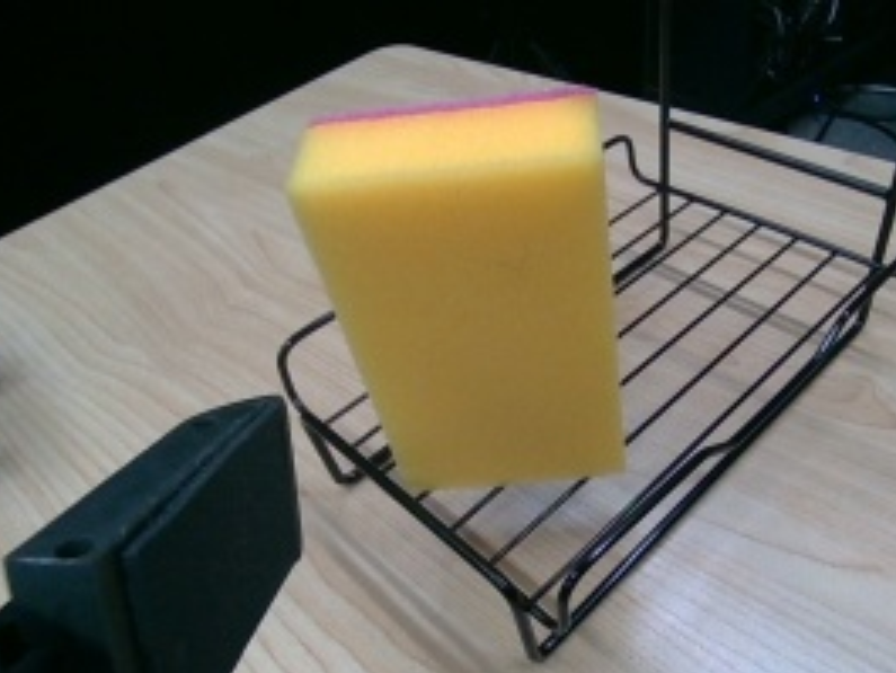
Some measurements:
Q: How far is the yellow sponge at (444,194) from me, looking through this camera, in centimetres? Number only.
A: 15.8
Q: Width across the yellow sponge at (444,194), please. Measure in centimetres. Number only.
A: 6.7
